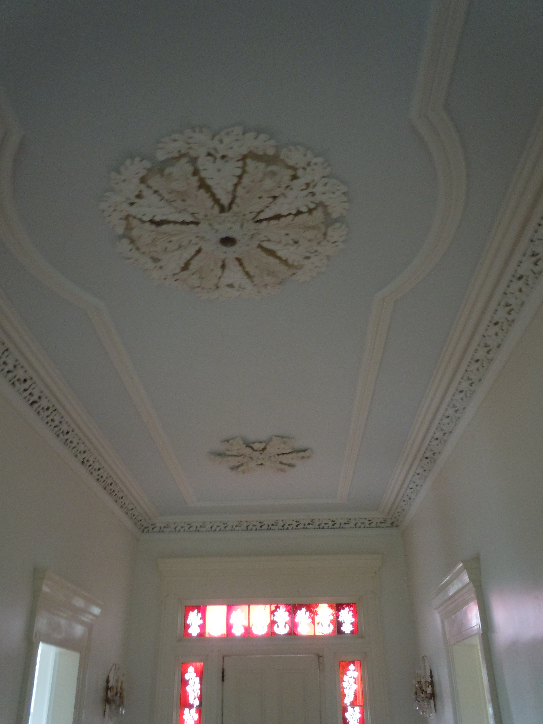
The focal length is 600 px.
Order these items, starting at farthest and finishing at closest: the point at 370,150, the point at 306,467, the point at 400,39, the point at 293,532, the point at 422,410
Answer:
the point at 293,532
the point at 306,467
the point at 422,410
the point at 370,150
the point at 400,39

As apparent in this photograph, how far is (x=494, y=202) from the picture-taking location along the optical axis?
9.05 feet

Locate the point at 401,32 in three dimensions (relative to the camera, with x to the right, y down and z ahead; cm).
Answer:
(46, -117, 211)

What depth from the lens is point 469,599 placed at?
13.6 ft

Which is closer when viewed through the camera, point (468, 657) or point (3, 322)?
point (3, 322)

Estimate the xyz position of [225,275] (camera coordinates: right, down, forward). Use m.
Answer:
(-0.25, -0.47, 3.22)

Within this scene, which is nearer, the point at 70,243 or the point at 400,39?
the point at 400,39

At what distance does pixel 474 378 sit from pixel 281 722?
442 cm

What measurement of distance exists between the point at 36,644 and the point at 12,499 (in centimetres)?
104

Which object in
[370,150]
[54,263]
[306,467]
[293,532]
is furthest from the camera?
[293,532]

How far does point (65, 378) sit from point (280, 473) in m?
2.48

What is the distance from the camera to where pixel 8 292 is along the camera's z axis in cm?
329

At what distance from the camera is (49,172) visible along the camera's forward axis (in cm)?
263

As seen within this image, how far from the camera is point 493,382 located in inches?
142

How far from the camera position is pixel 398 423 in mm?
4793

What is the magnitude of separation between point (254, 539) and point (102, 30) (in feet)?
19.5

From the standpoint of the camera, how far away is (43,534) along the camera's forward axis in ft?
14.3

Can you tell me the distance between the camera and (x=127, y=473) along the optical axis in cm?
566

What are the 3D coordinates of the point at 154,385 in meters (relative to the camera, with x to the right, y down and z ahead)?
(-0.83, 0.17, 4.26)

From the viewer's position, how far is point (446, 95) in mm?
2307

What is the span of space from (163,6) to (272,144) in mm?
668

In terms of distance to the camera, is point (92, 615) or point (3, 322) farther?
point (92, 615)

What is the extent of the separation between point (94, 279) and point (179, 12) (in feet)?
5.10
